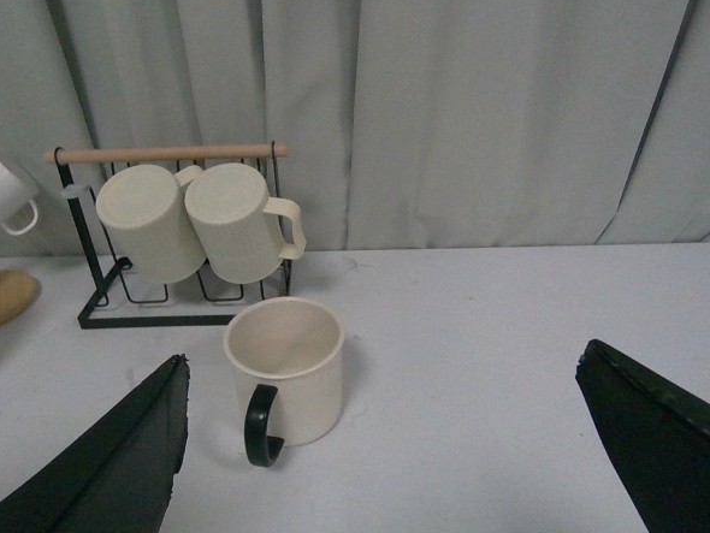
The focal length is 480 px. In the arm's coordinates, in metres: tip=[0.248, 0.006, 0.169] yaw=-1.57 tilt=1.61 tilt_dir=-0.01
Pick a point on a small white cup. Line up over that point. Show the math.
Small white cup: pixel (141, 211)
Going straight down, the gripper lands: below the picture
Gap right in the picture ≈ -0.170 m
Gap up in the picture ≈ 0.305 m
Picture right, in the arm's axes = (cos(yaw), sin(yaw)) = (cos(-1.57), sin(-1.57)) = (0.001, -1.000)
Picture up, in the arm's axes = (-sin(yaw), cos(yaw)) = (1.000, 0.001)
Move = gap right × picture right + gap up × picture up = -0.170 × (0.001, -1.000) + 0.305 × (1.000, 0.001) = (0.305, 0.170) m
Goal = tip + move = (0.248, 0.006) + (0.305, 0.170) = (0.553, 0.176) m
Distance to move = √(0.305² + 0.170²) = 0.349 m
Lined up before moving (within 0.02 m)? 0.349 ≥ 0.02, so no
